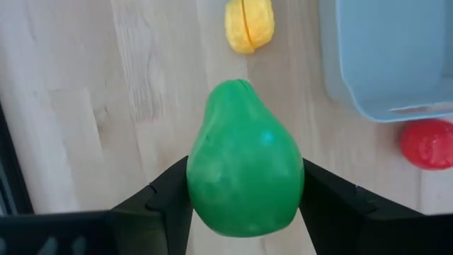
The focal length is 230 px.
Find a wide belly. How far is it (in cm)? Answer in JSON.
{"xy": [282, 183], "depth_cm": 7.6}
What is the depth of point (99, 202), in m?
0.29
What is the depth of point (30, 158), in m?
0.29
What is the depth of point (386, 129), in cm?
25.9
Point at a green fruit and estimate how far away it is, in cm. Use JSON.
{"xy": [244, 170], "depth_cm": 7.5}
